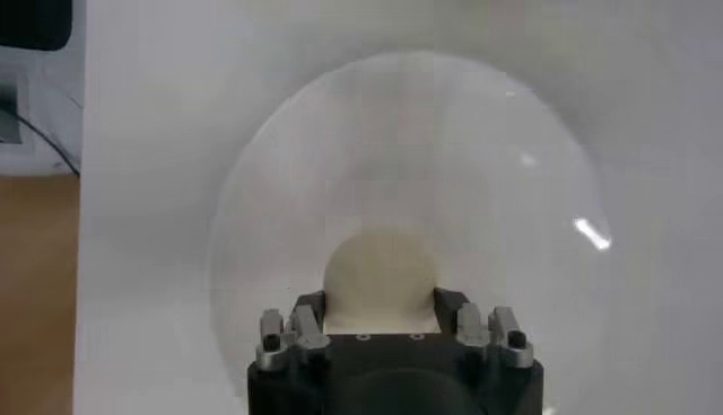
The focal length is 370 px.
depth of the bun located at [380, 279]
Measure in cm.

The bun located at [380, 279] sits about 23.2 cm away.

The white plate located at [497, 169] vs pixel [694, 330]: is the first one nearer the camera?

Yes

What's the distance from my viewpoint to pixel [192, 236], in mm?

About 257 mm from the camera.

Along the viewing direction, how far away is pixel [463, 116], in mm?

Pixel [463, 116] sits about 280 mm away.

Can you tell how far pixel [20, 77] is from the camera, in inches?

About 26.0 in.

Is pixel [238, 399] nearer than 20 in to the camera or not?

Yes

